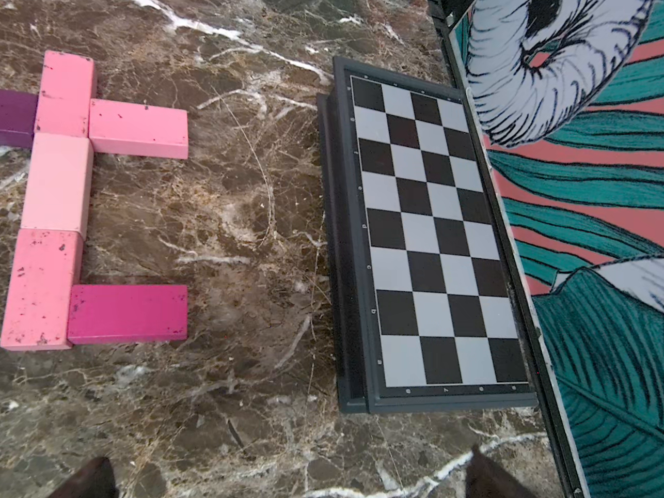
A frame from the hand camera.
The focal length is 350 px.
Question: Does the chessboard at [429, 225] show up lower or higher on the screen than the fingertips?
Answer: higher

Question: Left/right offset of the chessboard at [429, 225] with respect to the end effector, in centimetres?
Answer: right by 10.1 centimetres

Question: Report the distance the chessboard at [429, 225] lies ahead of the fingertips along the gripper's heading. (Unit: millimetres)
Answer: 179 millimetres

